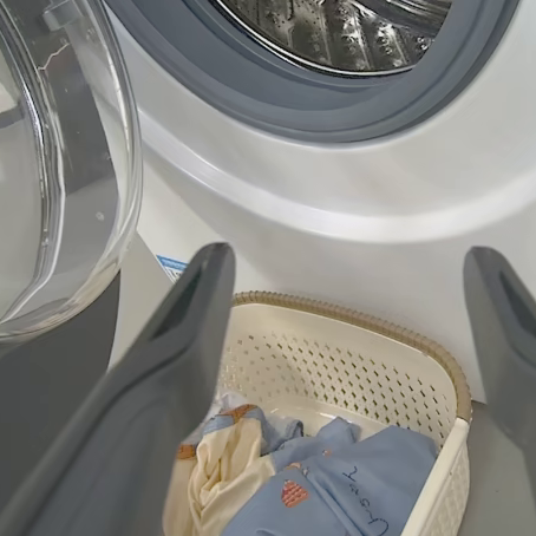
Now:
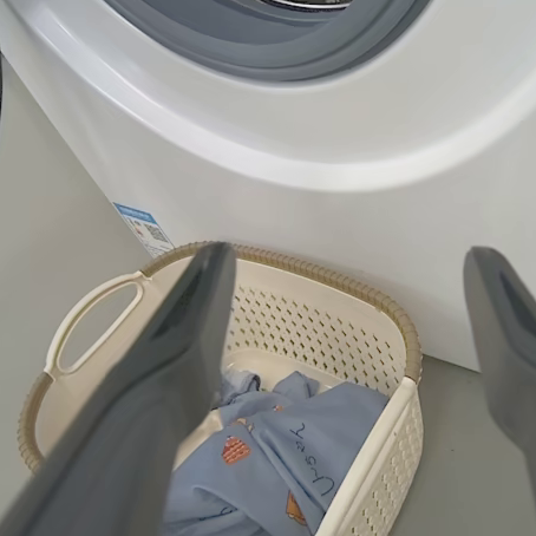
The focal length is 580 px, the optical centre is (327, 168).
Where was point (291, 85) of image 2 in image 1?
[341, 145]
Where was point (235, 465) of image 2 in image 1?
[294, 508]
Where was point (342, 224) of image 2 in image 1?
[388, 273]
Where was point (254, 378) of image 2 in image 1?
[298, 424]
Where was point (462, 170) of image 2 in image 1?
[507, 221]
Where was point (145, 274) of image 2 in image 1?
hidden
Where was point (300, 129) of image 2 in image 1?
[348, 184]
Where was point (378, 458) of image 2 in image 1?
[438, 498]
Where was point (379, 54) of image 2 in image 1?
[428, 117]
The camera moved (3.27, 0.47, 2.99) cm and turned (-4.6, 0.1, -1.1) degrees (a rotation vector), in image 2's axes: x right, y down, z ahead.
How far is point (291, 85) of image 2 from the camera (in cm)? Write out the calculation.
Same point in image 1: (341, 145)
Lens distortion: small
Corrected for the turn = (341, 145) rotated by (4.6, -0.1, 1.1) degrees = (341, 98)
Shift in x = 341 - 291 = 50 px
Pixels from centre = 341 - 327 = 14 px
Depth = (focal length × move right - pixels from centre × move ahead) / shift = (580 × 3.27 - 14 × 2.99) / 50 = (1896.6 - 41.86) / 50 = 1854.74 / 50 = 37.1 cm
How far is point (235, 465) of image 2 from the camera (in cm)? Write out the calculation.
Same point in image 1: (294, 508)
Lens distortion: small
Corrected for the turn = (294, 508) rotated by (4.6, -0.1, 1.1) degrees = (289, 447)
Shift in x = 289 - 235 = 54 px
Pixels from centre = 289 - 327 = -38 px
Depth = (focal length × move right - pixels from centre × move ahead) / shift = (580 × 3.27 - (-38) × 2.99) / 54 = (1896.6 - (-113.62)) / 54 = 2010.22 / 54 = 37.2 cm
